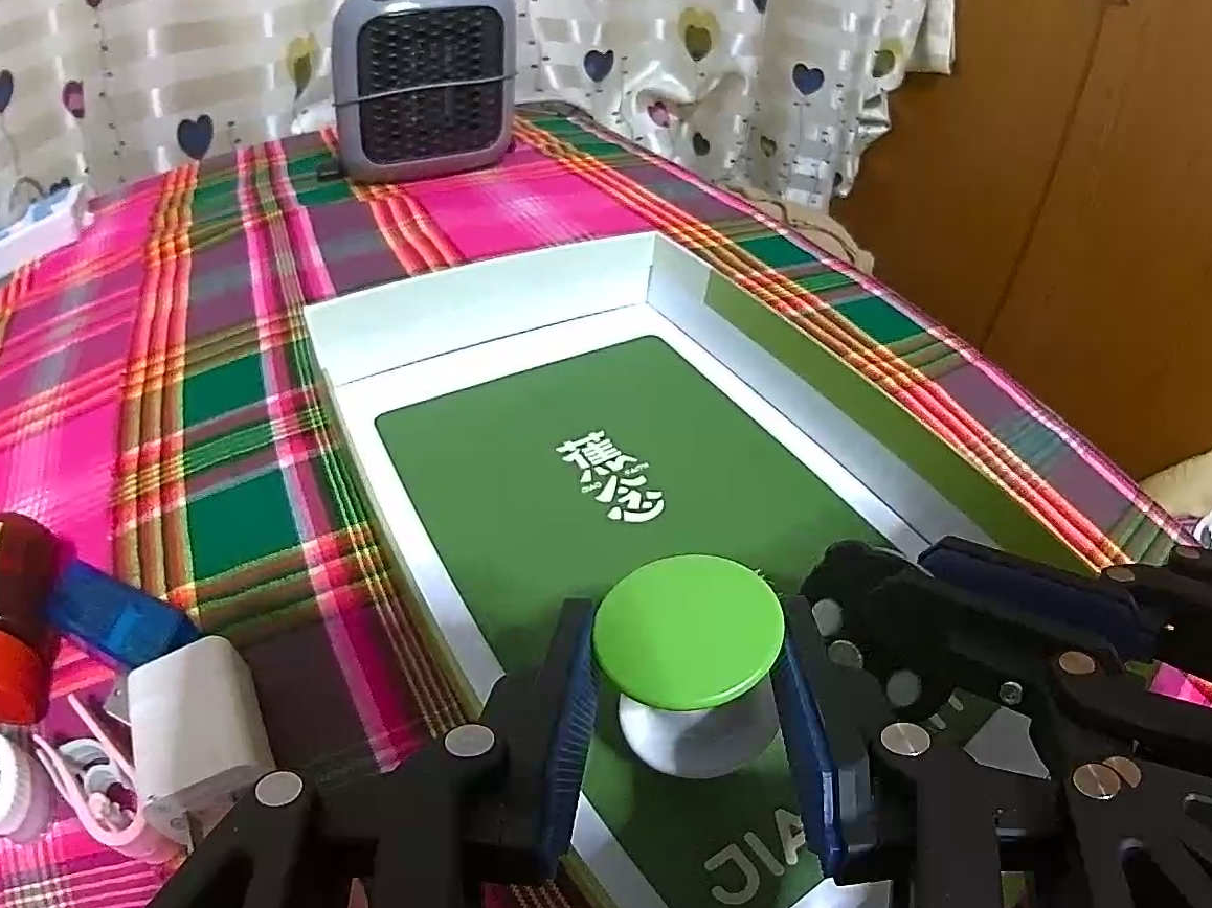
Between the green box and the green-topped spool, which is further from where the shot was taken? green box
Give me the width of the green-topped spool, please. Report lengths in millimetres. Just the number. 28
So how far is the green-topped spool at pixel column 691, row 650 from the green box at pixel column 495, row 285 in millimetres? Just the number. 168
